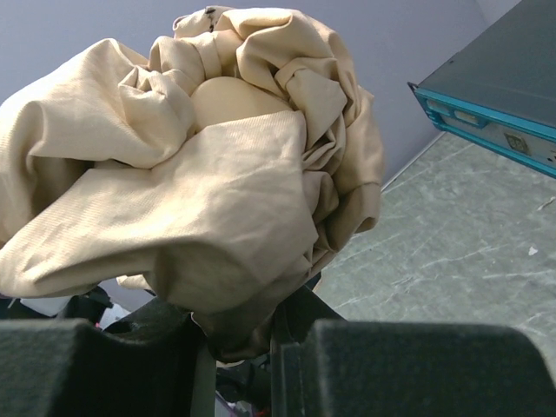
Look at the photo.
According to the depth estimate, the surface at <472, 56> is 11.5 in from the camera.
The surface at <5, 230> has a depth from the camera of 2.7 in.
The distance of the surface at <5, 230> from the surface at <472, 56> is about 12.7 in.
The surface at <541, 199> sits 21.3 in from the camera.
